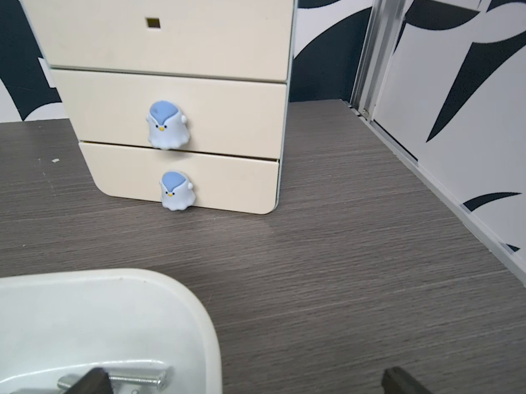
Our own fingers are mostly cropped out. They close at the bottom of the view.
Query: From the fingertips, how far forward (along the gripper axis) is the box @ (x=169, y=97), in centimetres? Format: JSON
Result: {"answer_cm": 15.3}
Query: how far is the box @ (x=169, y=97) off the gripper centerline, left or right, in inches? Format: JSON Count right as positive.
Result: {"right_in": -2.4}
